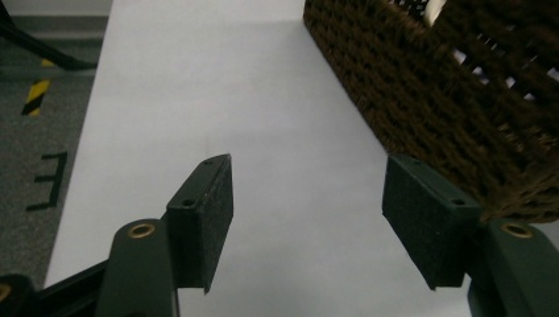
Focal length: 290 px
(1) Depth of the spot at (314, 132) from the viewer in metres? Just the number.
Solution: 0.200
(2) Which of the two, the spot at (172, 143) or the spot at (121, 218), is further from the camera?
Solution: spot at (172, 143)
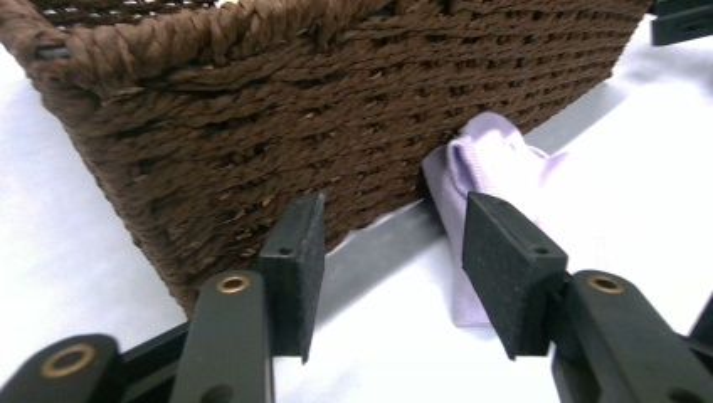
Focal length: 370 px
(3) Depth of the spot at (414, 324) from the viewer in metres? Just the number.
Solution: 0.162
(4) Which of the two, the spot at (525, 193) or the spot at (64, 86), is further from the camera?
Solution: spot at (525, 193)
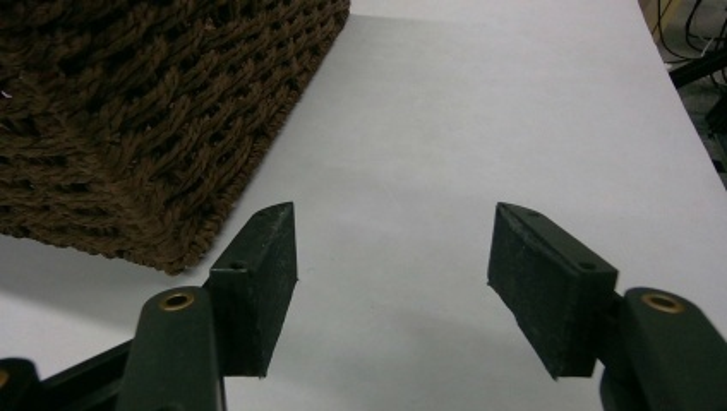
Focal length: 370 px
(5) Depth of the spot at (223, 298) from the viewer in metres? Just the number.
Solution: 0.069
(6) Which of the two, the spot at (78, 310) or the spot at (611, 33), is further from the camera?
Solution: spot at (611, 33)
